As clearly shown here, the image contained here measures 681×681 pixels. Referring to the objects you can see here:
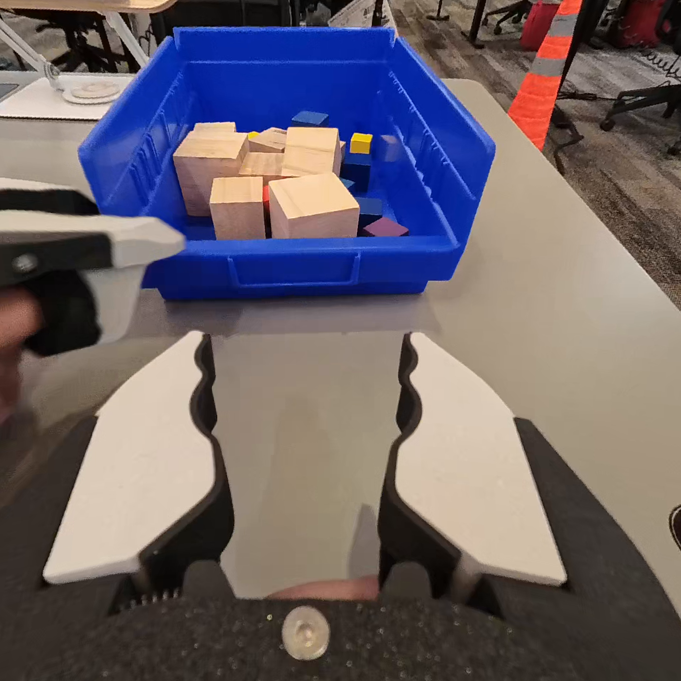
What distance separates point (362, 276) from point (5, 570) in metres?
0.222

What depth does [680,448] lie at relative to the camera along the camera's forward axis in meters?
0.217

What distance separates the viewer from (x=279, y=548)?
164 mm

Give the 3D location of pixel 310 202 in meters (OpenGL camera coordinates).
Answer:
(-0.023, 0.091, -0.264)

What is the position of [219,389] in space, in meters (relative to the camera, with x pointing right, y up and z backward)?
(-0.072, -0.028, -0.219)

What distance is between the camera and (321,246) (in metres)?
0.235

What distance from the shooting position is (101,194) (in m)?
0.204

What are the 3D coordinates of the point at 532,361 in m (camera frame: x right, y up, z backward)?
(0.116, -0.014, -0.252)

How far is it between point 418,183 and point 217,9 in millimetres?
1665

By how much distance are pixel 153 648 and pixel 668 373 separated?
30.4 centimetres

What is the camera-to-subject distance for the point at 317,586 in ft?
0.508

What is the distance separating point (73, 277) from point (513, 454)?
0.173 m

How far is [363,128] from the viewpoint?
44.7 centimetres

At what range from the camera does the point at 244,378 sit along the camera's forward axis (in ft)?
0.742

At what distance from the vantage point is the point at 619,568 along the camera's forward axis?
63mm

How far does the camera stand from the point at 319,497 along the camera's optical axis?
0.181m

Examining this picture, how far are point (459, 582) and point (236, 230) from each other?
0.937 ft
